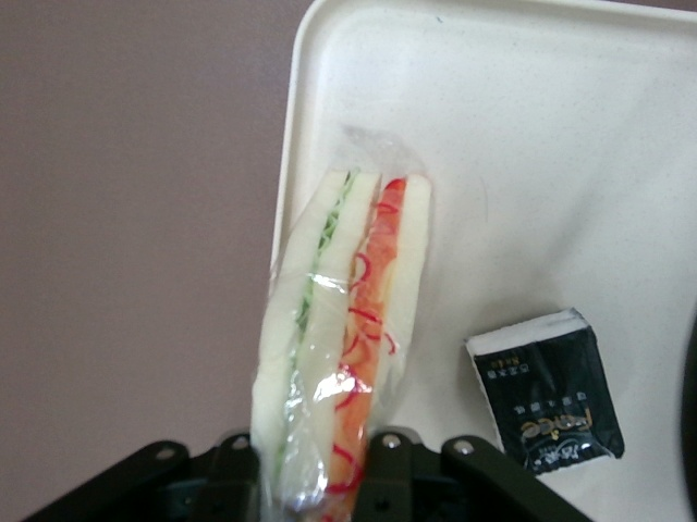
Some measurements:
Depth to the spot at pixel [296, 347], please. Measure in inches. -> 5.1 inches
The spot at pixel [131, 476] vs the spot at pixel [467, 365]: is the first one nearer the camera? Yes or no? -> yes
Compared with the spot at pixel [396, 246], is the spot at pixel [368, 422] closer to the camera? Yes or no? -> yes
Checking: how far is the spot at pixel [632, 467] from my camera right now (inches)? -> 8.8 inches
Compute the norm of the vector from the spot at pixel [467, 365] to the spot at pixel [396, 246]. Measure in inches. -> 3.6 inches
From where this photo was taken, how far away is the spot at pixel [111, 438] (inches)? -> 10.0 inches
